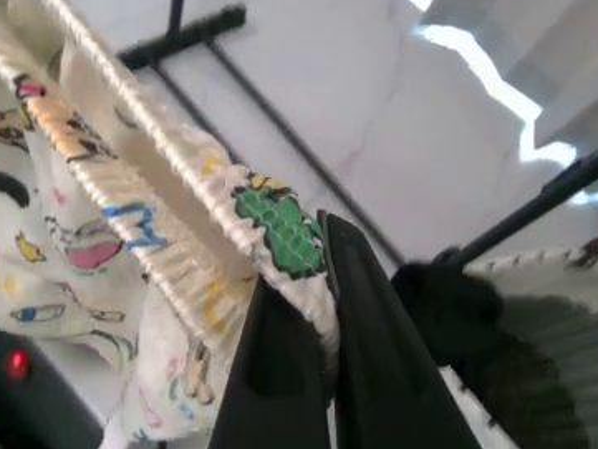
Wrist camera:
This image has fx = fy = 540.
> Say whether point <509, 82> is located less than 3 feet from the camera that shot this. (yes/no)
no
> How far off is point <405, 206> from whoever took this picture? Answer in feet. Number only.
3.8
> How far back from the lens is point <535, 15>? Answer in feet. Number only.
4.2
> What's the distance from my viewpoint to point <544, 421>? Answer in feet. Number only.
3.1
> Estimate the distance from the camera to point <340, 116>. Answer in feet. Number only.
4.0
> depth of point <564, 121>
Answer in feet. Number only.
4.2
> how far away is point <525, 189> from the camera in this shot
Answer in feet. Number only.
4.2
